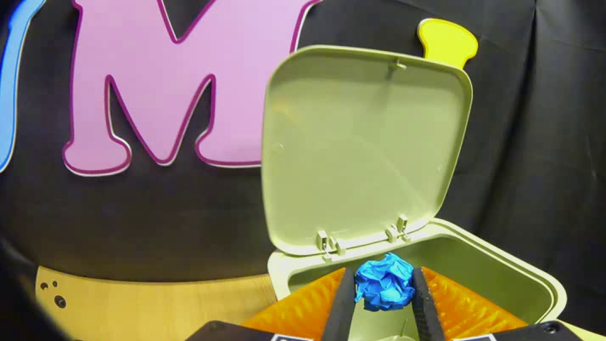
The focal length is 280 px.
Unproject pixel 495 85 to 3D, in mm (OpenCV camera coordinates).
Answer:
(425, -218, 471)

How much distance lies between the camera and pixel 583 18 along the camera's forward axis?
293 mm

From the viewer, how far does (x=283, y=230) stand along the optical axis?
0.24m

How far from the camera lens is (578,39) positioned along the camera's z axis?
33.3cm

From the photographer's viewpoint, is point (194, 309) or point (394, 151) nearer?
point (394, 151)

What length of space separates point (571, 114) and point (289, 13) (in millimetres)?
695

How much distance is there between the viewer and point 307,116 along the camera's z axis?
0.627 ft

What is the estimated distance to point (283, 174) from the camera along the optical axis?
0.21 meters

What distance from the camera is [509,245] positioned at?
2.033 feet

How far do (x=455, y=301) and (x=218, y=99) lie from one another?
0.34m

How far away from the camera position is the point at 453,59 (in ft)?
1.28

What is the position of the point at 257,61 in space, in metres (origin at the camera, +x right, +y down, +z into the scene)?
(-0.065, -0.152, 0.320)

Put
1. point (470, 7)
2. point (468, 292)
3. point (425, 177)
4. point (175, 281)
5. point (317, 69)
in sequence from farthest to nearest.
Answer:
1. point (175, 281)
2. point (470, 7)
3. point (425, 177)
4. point (317, 69)
5. point (468, 292)

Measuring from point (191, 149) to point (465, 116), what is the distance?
1.101ft

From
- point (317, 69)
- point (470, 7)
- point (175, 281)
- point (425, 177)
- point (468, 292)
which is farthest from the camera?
point (175, 281)

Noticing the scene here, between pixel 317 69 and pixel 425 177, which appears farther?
pixel 425 177

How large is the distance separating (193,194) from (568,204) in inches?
32.86

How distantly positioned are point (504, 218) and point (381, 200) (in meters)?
0.65

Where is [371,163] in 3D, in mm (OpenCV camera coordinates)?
(59, -6, 230)

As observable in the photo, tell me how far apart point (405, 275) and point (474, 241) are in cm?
16.2

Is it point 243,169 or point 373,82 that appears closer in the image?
point 373,82

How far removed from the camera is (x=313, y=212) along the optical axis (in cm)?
23.9

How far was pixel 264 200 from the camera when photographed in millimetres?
215
